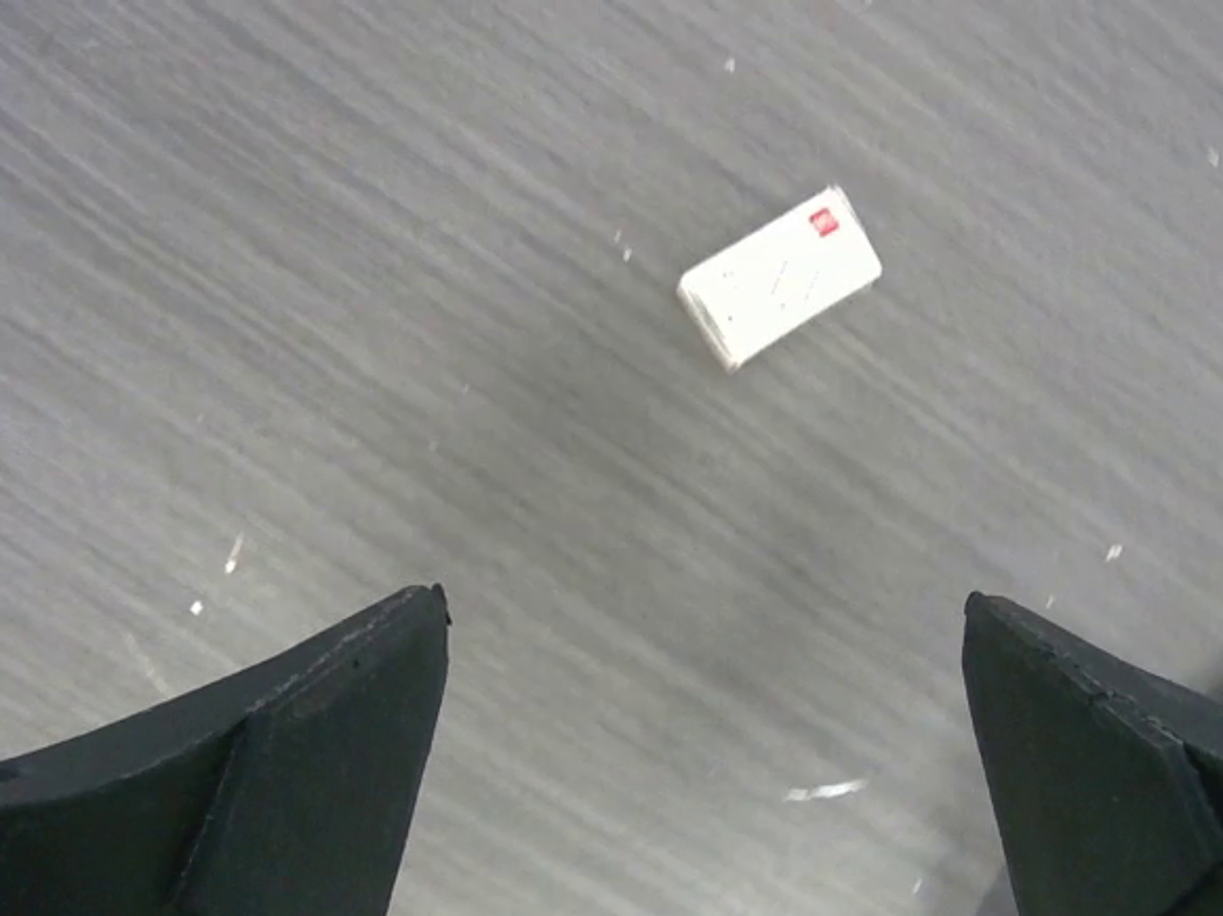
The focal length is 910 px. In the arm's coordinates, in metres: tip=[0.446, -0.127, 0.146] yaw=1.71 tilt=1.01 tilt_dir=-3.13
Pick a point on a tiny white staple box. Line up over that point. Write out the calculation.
Tiny white staple box: at (800, 264)
Spot straight below the gripper: (623, 623)
Gap right in the image ≈ 0.049 m
Gap up in the image ≈ 0.107 m
Image right, in the arm's axes = (cos(yaw), sin(yaw)) = (cos(1.71), sin(1.71)) = (-0.139, 0.990)
Image up, in the arm's axes = (-sin(yaw), cos(yaw)) = (-0.990, -0.139)
Move = gap right · image right + gap up · image up = 0.049 · (-0.139, 0.990) + 0.107 · (-0.990, -0.139) = (-0.113, 0.034) m
Target = tip + move = (0.446, -0.127) + (-0.113, 0.034) = (0.333, -0.093) m
Length of the move = √((-0.113)² + 0.034²) = 0.118 m
Already lined up (within 0.02 m)? 0.118 ≥ 0.02, so no
